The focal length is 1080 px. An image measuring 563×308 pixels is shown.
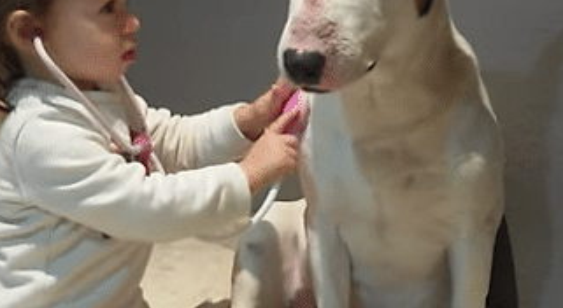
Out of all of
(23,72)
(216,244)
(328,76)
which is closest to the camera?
(328,76)

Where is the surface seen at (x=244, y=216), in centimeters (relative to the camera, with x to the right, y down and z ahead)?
(-4, 7, 116)

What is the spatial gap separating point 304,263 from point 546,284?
30 cm

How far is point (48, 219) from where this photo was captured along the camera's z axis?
113cm

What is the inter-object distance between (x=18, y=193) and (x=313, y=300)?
1.36ft

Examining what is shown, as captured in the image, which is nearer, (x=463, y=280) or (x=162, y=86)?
(x=463, y=280)

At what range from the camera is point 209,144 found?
4.30ft

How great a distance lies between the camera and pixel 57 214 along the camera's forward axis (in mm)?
1124

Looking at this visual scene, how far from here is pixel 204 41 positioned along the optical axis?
5.59 ft

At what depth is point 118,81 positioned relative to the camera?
122 cm

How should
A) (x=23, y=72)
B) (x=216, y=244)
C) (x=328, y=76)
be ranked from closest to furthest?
(x=328, y=76) < (x=23, y=72) < (x=216, y=244)

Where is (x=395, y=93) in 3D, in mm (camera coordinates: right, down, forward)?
(119, -63, 1127)

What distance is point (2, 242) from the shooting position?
1.15m

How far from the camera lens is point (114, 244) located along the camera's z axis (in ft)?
3.83

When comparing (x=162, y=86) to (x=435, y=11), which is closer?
(x=435, y=11)

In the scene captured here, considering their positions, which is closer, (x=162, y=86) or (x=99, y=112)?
(x=99, y=112)

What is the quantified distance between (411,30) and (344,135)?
0.16 m

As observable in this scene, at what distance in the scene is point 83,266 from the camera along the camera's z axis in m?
1.14

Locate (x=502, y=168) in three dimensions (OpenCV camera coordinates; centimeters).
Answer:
(25, 2, 121)

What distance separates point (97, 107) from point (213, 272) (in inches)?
21.3

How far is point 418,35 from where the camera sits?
3.57 feet

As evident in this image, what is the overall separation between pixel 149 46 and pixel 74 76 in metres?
0.65

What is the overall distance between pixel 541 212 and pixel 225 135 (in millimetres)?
387
